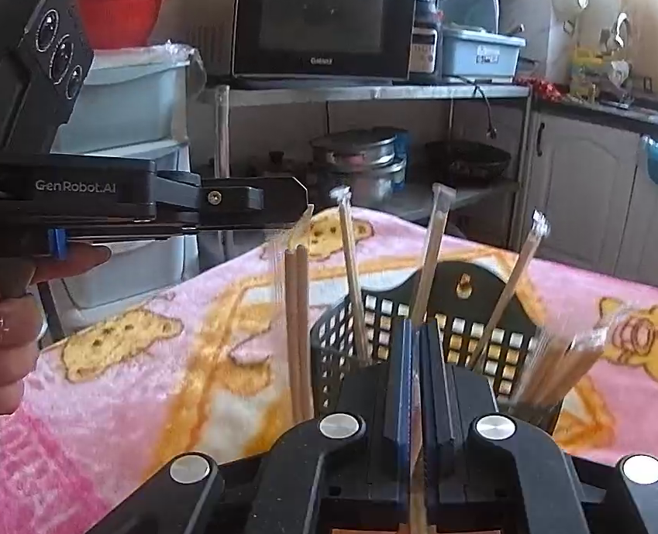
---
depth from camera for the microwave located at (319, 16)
88.2 cm
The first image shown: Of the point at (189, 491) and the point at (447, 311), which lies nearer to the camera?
the point at (189, 491)
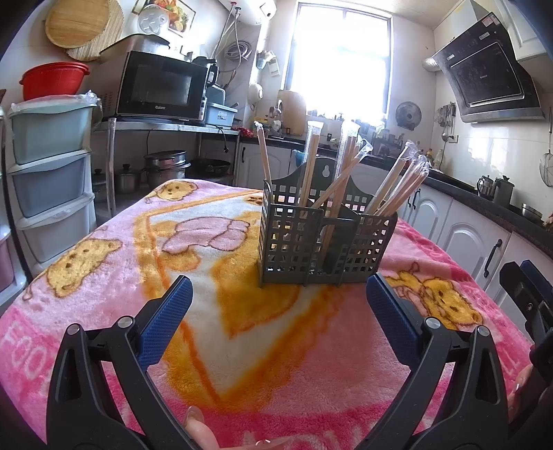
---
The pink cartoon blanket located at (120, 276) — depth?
21.5 cm
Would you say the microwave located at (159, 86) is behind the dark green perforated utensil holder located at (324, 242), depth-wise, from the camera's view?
yep
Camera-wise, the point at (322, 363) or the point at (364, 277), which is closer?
the point at (322, 363)
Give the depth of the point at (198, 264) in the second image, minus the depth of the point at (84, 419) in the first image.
-11.5 cm
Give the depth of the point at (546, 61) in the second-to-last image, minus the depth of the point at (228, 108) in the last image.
32.0 cm
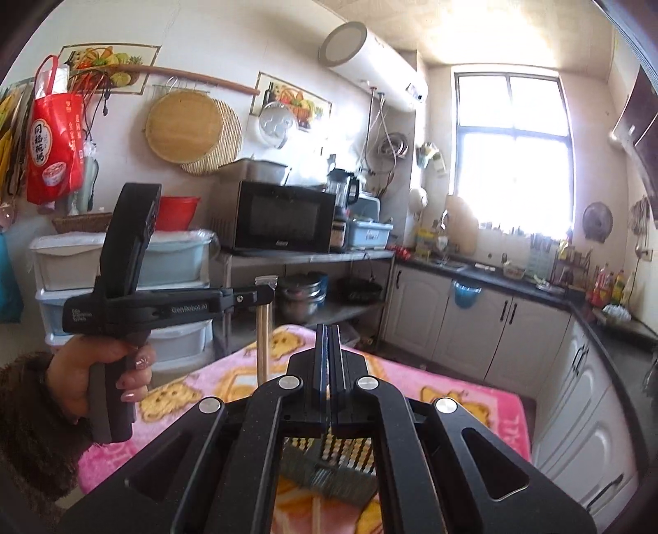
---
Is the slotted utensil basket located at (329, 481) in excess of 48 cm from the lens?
nope
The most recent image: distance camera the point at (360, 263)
191.5 cm
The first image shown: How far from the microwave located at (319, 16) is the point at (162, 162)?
43.2 cm
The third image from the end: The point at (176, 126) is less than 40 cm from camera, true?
nope
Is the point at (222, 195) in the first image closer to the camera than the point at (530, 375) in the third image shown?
yep
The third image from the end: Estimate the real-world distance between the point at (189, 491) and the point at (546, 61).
204.2 cm
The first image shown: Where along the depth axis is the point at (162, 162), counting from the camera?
87.9 cm
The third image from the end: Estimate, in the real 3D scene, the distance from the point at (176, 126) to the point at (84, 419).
65.8 cm
